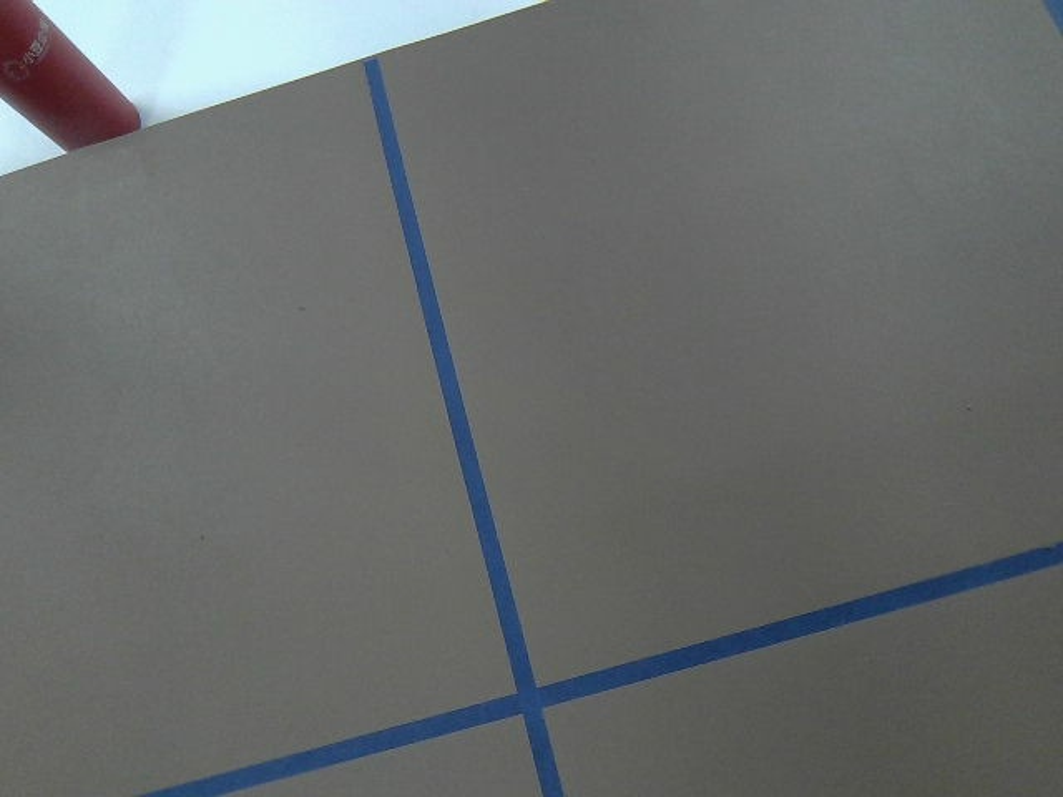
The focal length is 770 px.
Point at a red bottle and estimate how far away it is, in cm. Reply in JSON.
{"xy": [50, 82], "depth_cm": 53.4}
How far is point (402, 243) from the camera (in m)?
0.460
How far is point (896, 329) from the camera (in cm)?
41.4
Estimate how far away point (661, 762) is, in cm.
37.5
